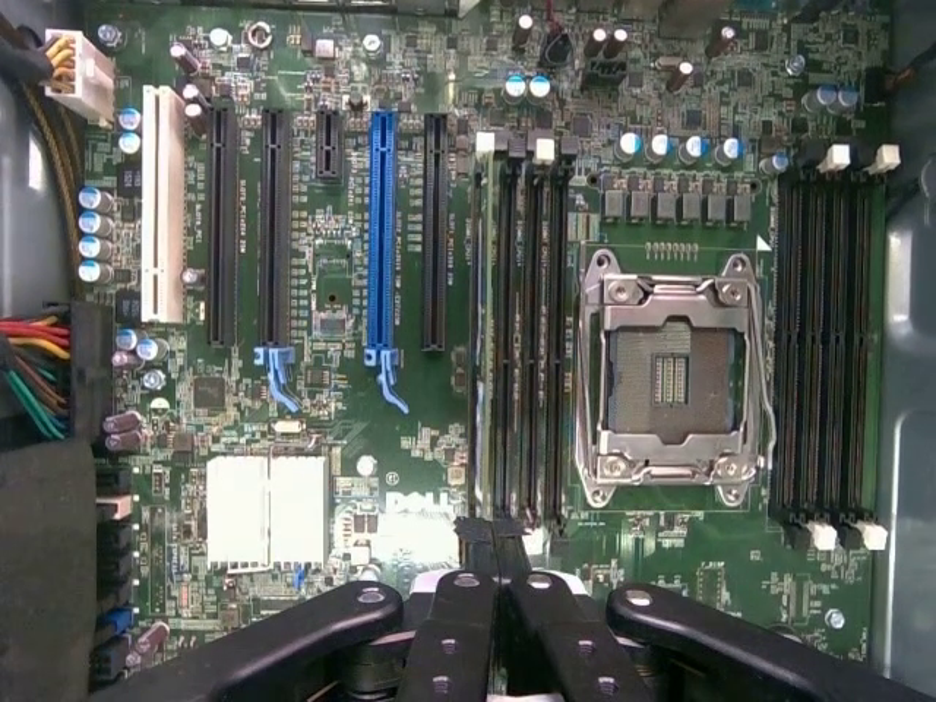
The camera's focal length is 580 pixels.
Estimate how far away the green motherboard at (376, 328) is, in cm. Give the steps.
Physical span ≈ 26.3 cm
Edge pixels: (120, 328), (776, 330)
Span in pixels = √((776 − 120)² + (330 − 328)²) = 656 px
Distance from the camera = focal length × physical span ÷ span in pixels = 580 × 26.3 ÷ 656 = 23.3 cm
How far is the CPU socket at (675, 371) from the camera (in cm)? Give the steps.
Physical span ≈ 8.4 cm
Edge pixels: (675, 277), (675, 484)
Span in pixels = 484 − 277 = 207 px
Distance from the camera = focal length × physical span ÷ span in pixels = 580 × 8.4 ÷ 207 = 23.5 cm
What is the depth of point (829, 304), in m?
0.235
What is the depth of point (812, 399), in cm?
23.6
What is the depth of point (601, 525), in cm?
23.5
